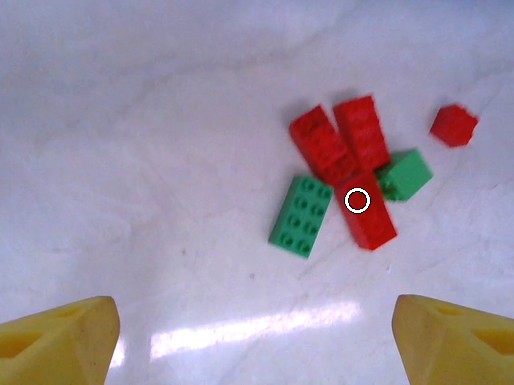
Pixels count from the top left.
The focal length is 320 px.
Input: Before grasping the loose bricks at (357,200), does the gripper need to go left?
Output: no
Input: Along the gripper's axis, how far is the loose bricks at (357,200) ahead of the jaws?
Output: approximately 172 mm
